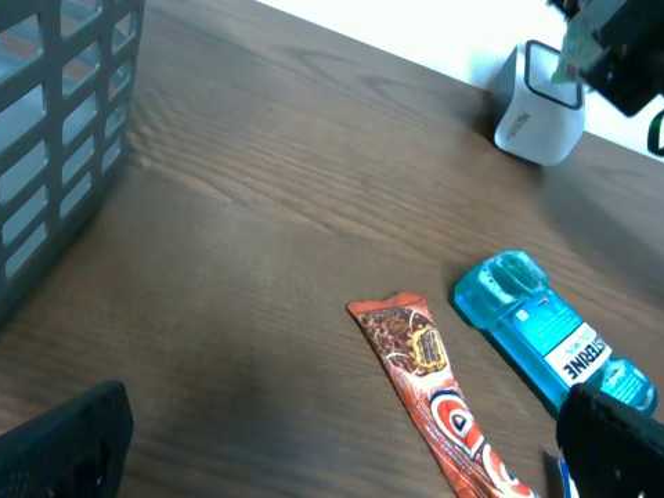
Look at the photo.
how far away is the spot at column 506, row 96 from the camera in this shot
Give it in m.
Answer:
0.484 m.
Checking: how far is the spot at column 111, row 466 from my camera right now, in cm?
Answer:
9.4 cm.
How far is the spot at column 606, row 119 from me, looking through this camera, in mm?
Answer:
605 mm.
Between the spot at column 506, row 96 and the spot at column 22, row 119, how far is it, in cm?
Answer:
46.1 cm.
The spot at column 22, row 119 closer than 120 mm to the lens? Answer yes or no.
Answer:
No.
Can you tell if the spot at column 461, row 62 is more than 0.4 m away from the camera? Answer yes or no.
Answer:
Yes.
